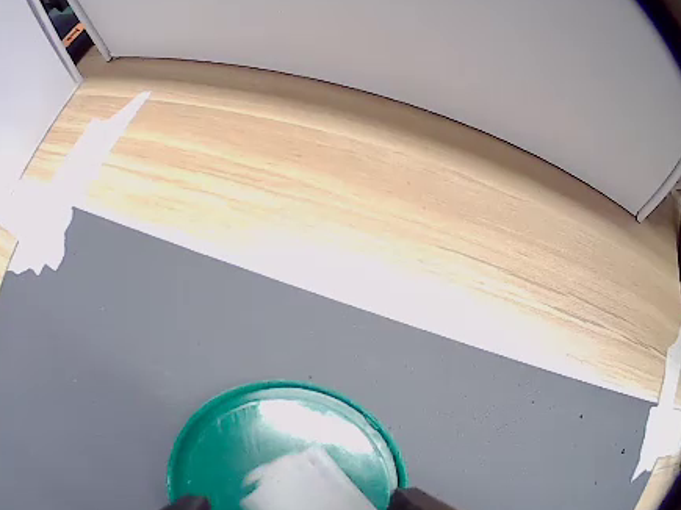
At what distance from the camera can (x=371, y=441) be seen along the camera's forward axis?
13.8cm

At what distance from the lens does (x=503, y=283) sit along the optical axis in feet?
0.53

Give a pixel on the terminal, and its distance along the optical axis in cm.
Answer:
(310, 504), 13.0 cm

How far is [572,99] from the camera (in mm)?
132

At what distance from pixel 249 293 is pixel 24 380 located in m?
0.12

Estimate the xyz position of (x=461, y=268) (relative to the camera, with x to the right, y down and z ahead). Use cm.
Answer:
(4.6, 0.5, 16.4)

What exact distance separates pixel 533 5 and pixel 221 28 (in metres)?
0.15

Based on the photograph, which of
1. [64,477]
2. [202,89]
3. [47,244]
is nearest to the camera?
[64,477]

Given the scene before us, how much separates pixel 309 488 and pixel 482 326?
86 millimetres

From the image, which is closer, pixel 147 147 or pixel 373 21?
pixel 373 21

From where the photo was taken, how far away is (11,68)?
0.481ft

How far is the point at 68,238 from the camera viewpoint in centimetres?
17.6

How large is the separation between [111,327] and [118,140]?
9.9 cm

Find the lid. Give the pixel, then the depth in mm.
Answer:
(204, 482), 133 mm

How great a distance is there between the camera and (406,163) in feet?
0.60

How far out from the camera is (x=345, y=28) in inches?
6.17

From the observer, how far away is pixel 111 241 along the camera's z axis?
174mm

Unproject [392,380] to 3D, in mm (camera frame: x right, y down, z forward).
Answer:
(19, 44, 150)

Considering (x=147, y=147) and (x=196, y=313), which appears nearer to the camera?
(x=196, y=313)
